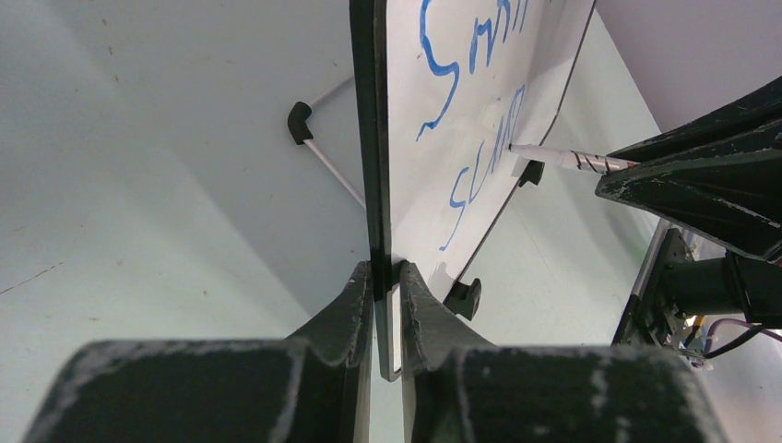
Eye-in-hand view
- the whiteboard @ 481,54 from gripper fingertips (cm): 8.6
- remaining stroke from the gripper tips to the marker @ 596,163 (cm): 8.6
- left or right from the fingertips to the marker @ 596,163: right
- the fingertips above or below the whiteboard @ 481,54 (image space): below
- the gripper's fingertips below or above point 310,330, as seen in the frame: above
